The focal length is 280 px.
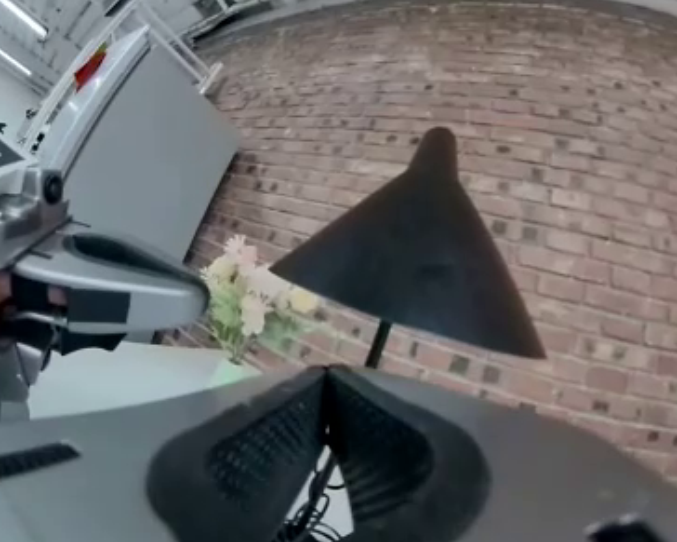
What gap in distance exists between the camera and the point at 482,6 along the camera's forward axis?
0.81m

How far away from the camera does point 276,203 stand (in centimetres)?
94.2

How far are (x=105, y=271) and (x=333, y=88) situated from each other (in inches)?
44.61

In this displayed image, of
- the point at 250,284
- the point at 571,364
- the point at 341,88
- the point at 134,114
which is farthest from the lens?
the point at 341,88

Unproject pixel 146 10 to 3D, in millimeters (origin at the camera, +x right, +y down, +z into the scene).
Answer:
(-929, -1196, 814)

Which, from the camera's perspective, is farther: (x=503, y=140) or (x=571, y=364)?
(x=503, y=140)

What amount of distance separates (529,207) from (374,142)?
506mm

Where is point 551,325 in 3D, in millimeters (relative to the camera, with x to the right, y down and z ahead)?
(486, 139, 568)

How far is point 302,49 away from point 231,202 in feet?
2.90

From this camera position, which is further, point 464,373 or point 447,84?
point 447,84

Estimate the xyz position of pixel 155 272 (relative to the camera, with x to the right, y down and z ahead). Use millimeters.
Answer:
(-106, 4, 148)

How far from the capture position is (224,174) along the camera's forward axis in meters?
1.00

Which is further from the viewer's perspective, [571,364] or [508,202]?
[508,202]

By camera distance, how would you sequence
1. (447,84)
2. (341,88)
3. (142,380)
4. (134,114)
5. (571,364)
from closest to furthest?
(142,380)
(571,364)
(134,114)
(447,84)
(341,88)

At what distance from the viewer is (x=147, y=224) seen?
2.590ft

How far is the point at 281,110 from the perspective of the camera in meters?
1.06

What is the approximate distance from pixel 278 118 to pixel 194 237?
0.61 m

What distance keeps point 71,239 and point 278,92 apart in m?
1.26

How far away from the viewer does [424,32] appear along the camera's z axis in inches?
34.66

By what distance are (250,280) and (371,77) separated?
3.164ft

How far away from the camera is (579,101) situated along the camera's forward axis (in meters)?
0.61

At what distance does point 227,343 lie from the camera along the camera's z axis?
1.380ft

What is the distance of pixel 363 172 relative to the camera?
84.0cm
